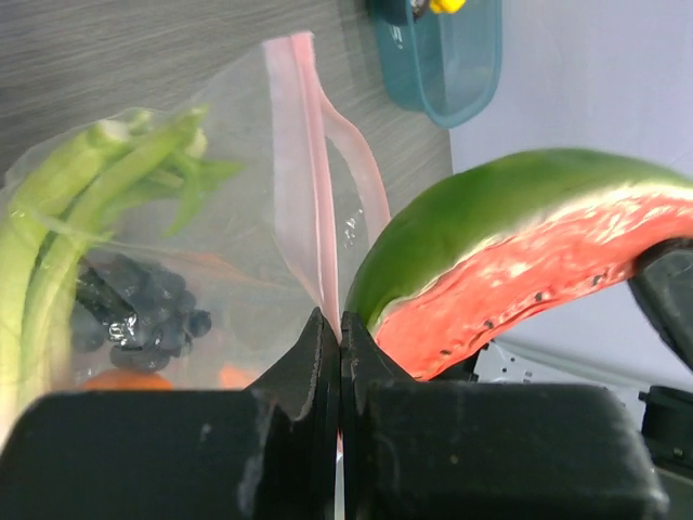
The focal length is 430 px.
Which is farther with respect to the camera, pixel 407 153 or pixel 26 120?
pixel 407 153

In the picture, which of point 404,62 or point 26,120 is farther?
point 404,62

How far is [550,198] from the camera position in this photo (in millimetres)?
125

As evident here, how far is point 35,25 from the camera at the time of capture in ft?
0.874

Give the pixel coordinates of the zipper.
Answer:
(309,163)

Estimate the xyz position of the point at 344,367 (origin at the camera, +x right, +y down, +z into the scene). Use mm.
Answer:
(-1, 23, 91)

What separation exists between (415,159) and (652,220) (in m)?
0.538

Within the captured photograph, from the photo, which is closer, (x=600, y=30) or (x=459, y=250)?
(x=459, y=250)

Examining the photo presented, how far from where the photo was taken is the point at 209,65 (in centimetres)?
36.3

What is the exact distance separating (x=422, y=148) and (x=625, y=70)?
29.1cm

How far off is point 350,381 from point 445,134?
2.295ft

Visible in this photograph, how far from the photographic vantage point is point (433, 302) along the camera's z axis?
14.3 cm

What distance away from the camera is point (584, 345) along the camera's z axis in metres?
0.839

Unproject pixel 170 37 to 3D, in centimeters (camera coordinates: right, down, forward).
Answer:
(-14.0, -17.8, 33.3)

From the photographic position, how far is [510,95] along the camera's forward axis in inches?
26.70

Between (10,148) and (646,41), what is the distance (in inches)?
27.64

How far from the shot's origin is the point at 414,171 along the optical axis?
2.149 feet

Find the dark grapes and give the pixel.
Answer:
[146,313]

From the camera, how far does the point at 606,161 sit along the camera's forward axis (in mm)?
130
